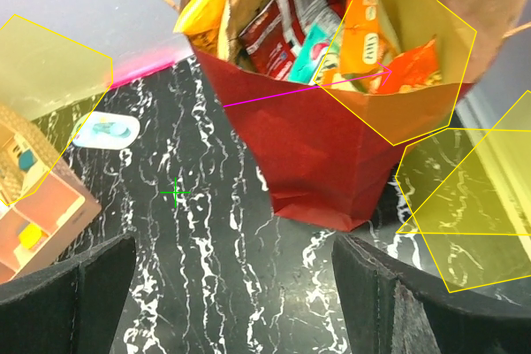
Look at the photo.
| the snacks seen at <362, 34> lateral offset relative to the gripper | right: 13.9 cm |
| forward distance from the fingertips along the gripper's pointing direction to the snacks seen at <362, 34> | 31.4 cm |
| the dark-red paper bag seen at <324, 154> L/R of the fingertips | right |
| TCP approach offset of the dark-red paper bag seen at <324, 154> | 15.9 cm |
